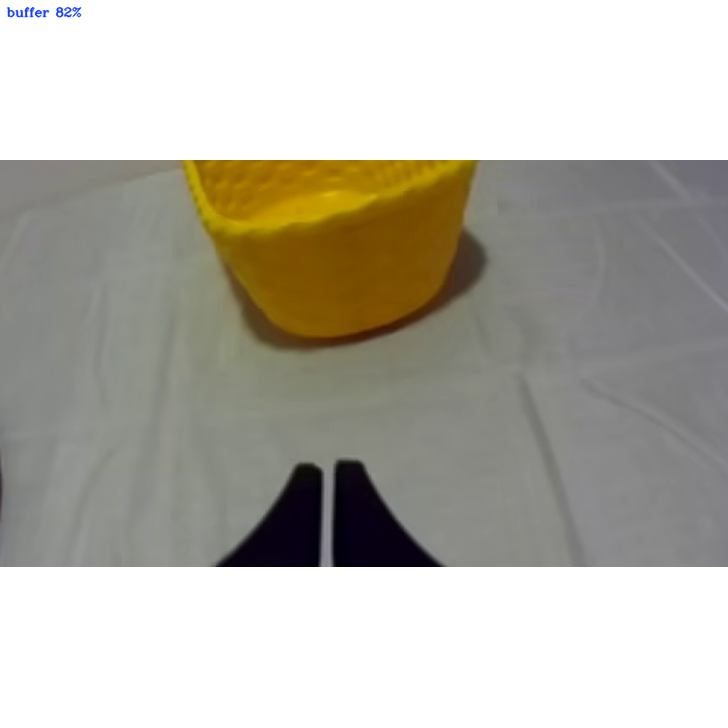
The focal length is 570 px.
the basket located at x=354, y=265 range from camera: 320 mm
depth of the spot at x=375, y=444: 315 mm
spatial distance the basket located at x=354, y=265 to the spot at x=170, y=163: 375 mm
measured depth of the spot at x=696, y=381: 317 mm
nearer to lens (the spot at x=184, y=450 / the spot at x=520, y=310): the spot at x=184, y=450
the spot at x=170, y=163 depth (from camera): 583 mm
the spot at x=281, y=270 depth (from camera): 315 mm
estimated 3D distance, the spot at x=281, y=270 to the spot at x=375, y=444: 110 mm
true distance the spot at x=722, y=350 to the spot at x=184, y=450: 355 mm
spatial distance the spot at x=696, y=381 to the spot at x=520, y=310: 128 mm
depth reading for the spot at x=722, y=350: 331 mm
